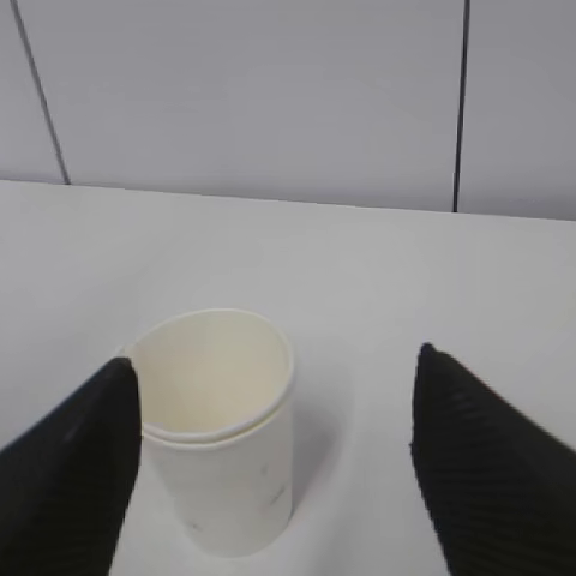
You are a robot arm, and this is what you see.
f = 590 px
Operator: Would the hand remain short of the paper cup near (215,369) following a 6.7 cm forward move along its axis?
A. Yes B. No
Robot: A
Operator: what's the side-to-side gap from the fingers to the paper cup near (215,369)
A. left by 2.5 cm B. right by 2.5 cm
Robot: A
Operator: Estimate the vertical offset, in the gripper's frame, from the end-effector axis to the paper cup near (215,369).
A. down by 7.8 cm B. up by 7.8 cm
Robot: A
